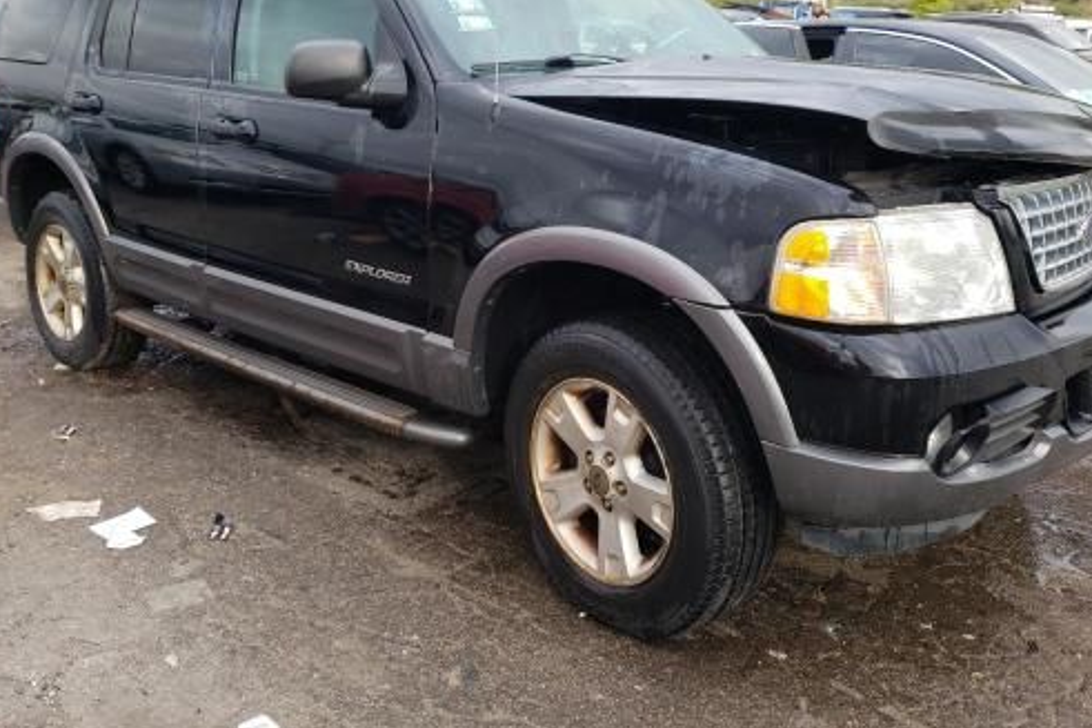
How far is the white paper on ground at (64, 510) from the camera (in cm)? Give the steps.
Opposite edges: (27, 511), (102, 505)
Real size ≈ 25.9 cm
Apparent size = √((102 - 27)² + (511 - 505)²) = 75 px
Focal length ≈ 1100 px
Distance from the camera = focal length × real size / apparent size = 1100 × 25.9 / 75 = 379.9 cm
